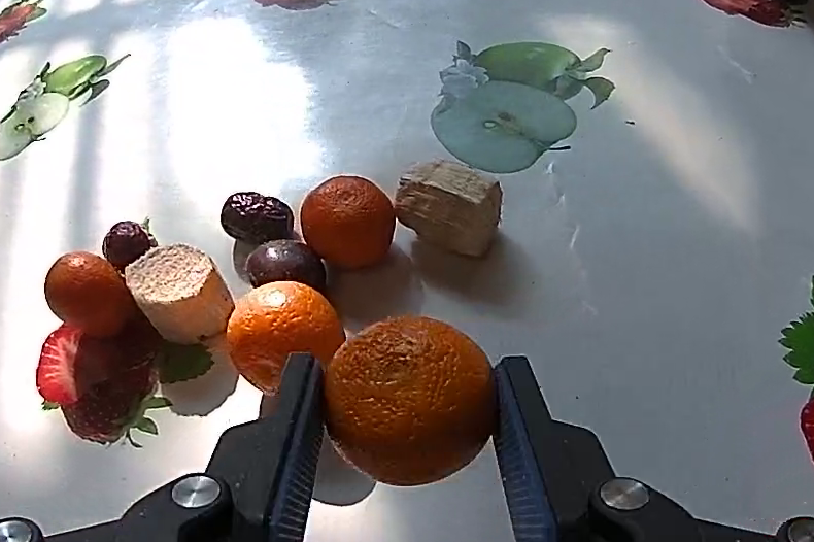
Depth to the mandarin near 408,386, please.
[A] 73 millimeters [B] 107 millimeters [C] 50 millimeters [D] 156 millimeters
B
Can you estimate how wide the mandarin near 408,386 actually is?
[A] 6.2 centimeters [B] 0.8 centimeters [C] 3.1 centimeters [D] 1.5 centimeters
C
